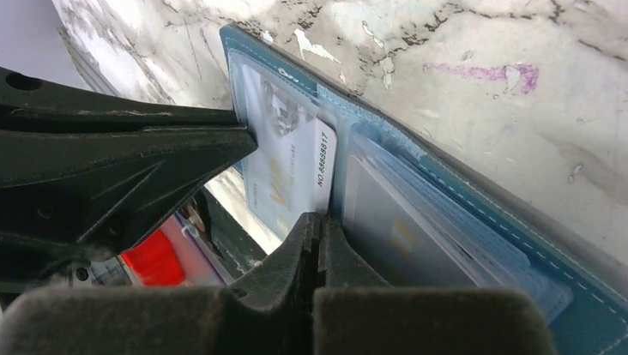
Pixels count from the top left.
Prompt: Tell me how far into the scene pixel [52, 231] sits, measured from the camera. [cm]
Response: Maybe 14.4 centimeters.

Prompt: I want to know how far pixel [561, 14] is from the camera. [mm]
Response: That's 60 millimeters.

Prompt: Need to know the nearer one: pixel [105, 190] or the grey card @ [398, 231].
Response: The grey card @ [398, 231] is closest.

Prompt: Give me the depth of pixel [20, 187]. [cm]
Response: Its depth is about 13.6 centimeters.

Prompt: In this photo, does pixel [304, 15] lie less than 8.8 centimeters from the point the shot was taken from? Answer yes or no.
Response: No.

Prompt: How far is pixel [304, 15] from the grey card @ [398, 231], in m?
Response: Somewhere around 0.072 meters.

